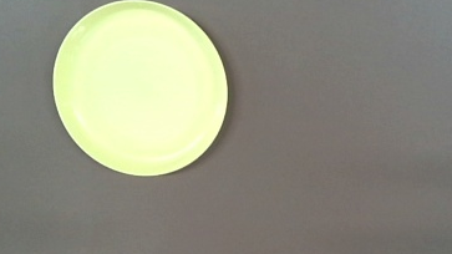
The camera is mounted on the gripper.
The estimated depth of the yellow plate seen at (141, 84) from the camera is 52.4 centimetres.
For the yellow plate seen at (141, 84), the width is 18.6 centimetres.
